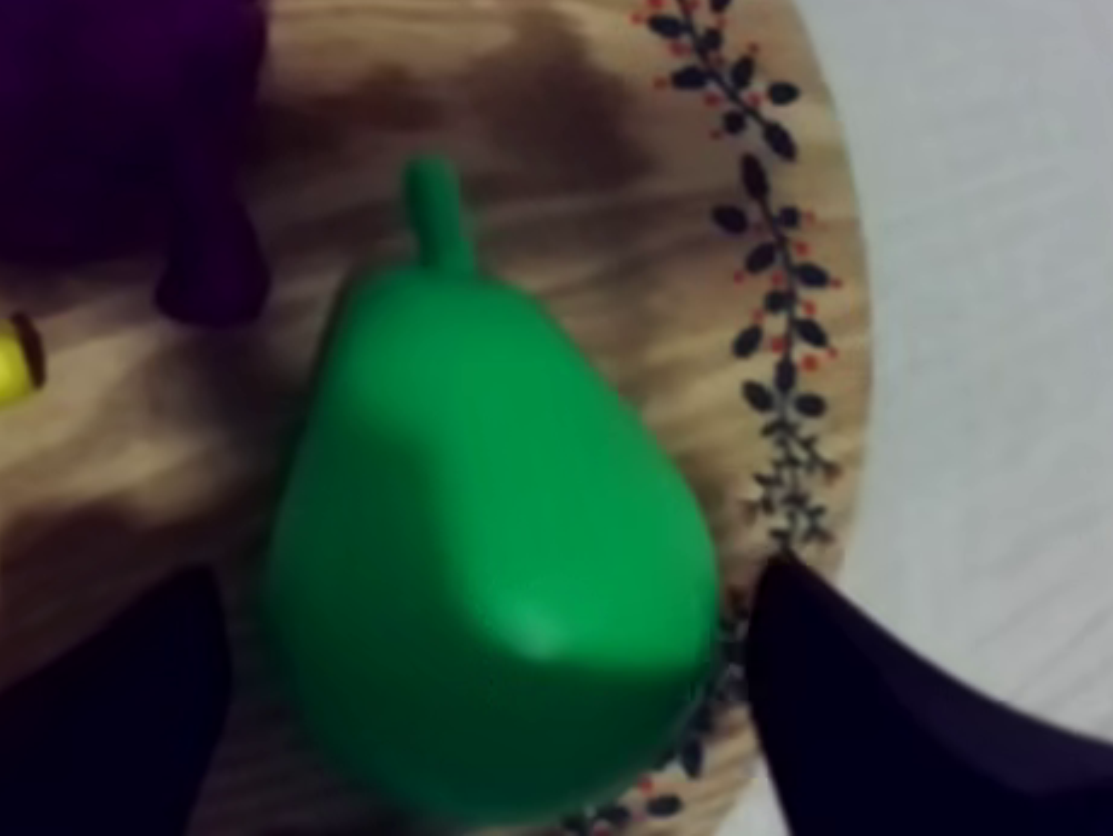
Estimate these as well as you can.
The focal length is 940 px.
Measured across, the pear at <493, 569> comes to 5.5 centimeters.
